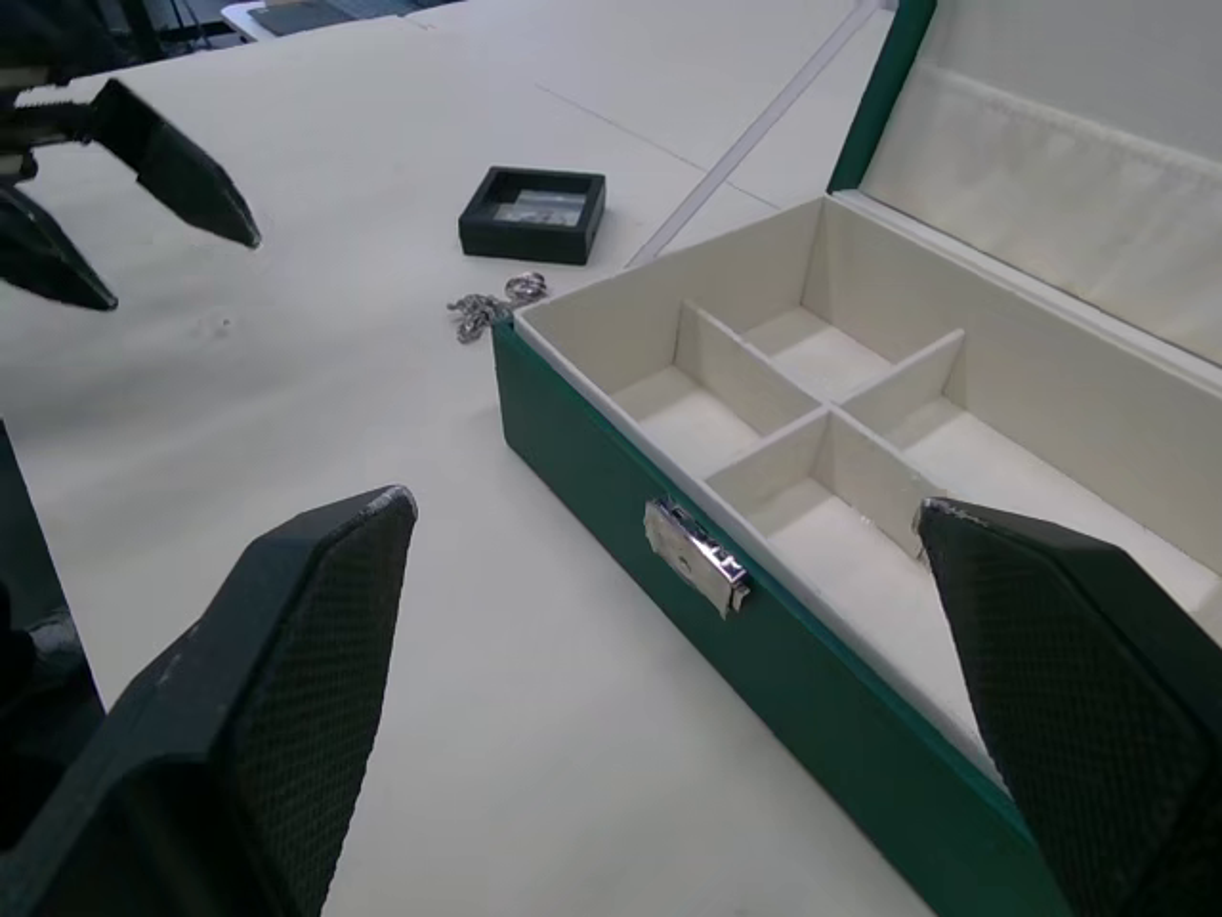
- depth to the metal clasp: 20.0cm
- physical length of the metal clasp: 3.6cm
